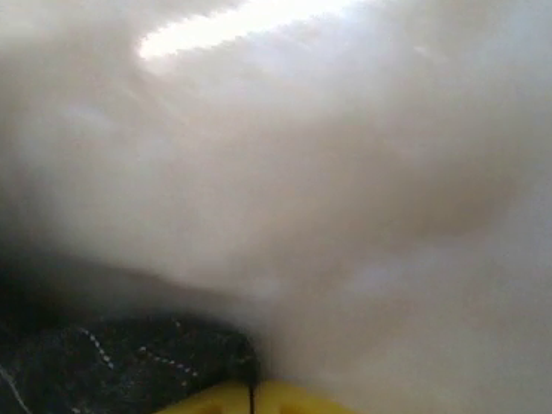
[request] Give me the range from the camera to the surface at x=0, y=104. Use centimeters.
[reply] The camera is separated from the surface at x=0, y=104 by 8.6cm.
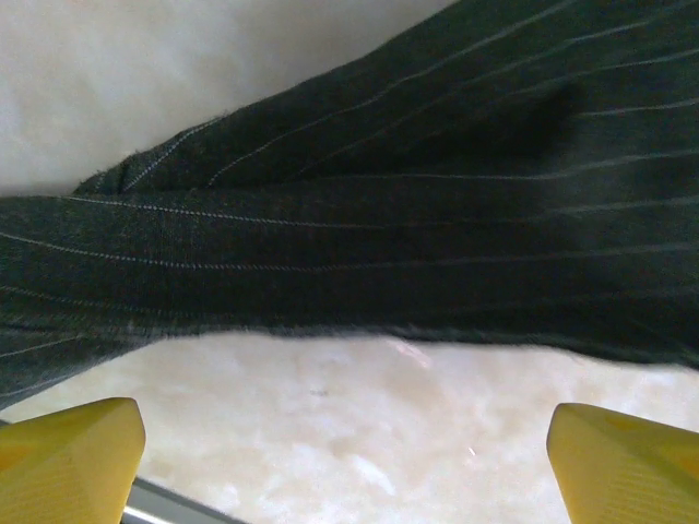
[request] Give me the range from the camera to the surface at x=323, y=272. Use centimeters.
[reply] The camera is separated from the surface at x=323, y=272 by 10.0cm.
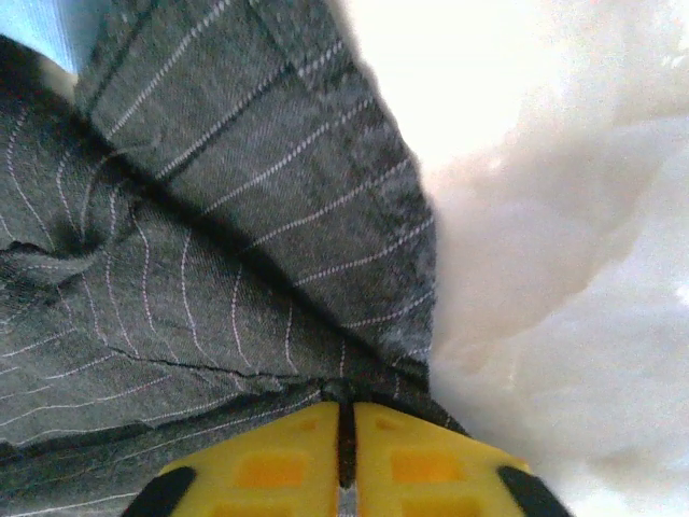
[request] Give me the range from the camera to the surface at x=546, y=245. Use centimeters.
[reply] The camera is separated from the surface at x=546, y=245 by 7.1cm.
